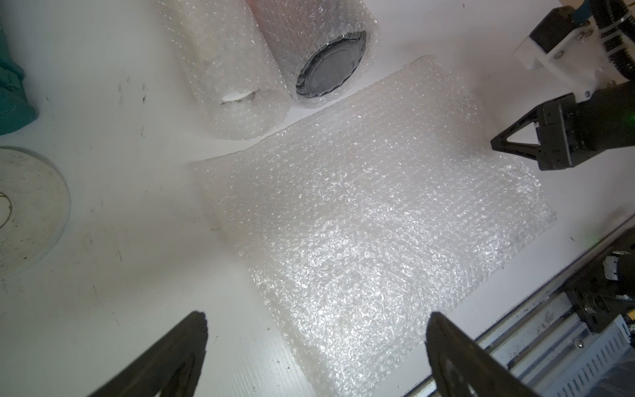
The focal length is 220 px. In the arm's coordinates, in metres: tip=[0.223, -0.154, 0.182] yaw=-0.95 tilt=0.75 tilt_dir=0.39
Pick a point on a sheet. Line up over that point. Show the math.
Sheet: pixel (361, 213)
Spot straight below the gripper: (286, 282)
Error right in the picture ≈ 0.094 m
Error up in the picture ≈ 0.078 m
Picture right, in the arm's axes = (cos(yaw), sin(yaw)) = (cos(-0.95), sin(-0.95)) = (0.582, -0.813)
Picture up, in the arm's axes = (-sin(yaw), cos(yaw)) = (0.813, 0.582)
Move = error right · picture right + error up · picture up = 0.094 · (0.582, -0.813) + 0.078 · (0.813, 0.582) = (0.118, -0.031) m
New position = tip + move = (0.223, -0.154) + (0.118, -0.031) = (0.341, -0.185) m
Length of the move = √(0.118² + (-0.031)²) = 0.122 m
Lined up already (within 0.02 m)? 0.122 ≥ 0.02, so no
